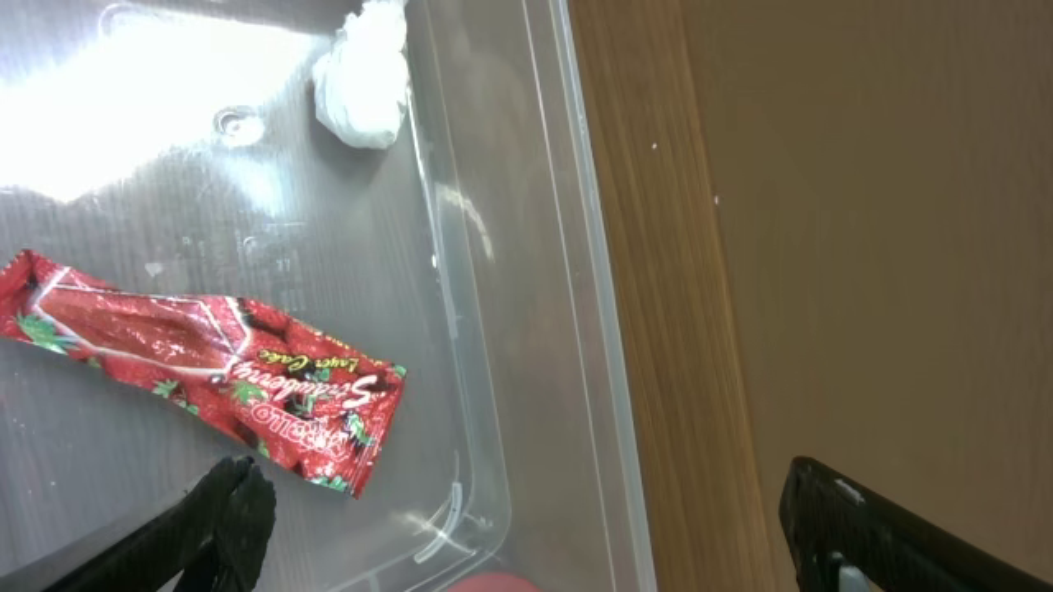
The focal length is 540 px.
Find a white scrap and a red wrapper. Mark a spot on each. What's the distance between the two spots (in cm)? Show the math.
White scrap: at (366, 83), depth ~ 22.6 cm
Red wrapper: at (216, 370), depth ~ 19.2 cm
Difference across the image ~ 12.6 cm
Depth difference = 22.6 - 19.2 = 3.4 cm
Straight-line distance = sqrt(difference across the image**2 + depth difference**2) = sqrt(12.6**2 + 3.4**2) = 13.1 cm
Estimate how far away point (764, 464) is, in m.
0.407
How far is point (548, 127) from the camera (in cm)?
21.0
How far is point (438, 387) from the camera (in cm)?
26.3
